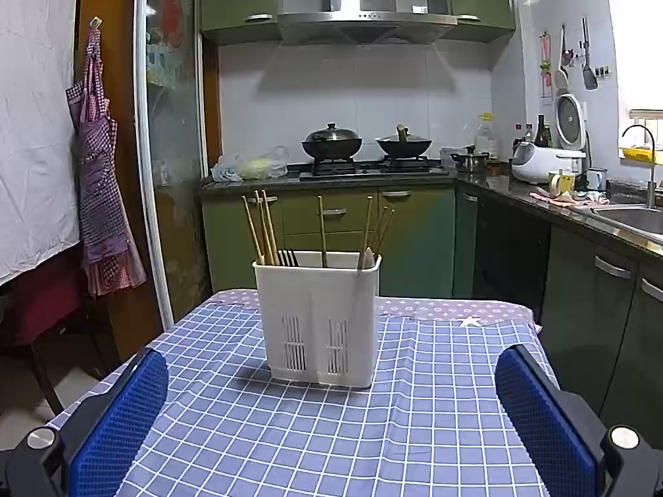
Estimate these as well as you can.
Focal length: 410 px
width (the white slotted utensil holder): 14 centimetres.
depth at the dark red chair: 116 centimetres.
the blue checked cloth depth (from camera): 35 centimetres.
estimated 3D distance, the dark red chair at x=28, y=321 to the blue checked cloth at x=331, y=465: 135 centimetres.
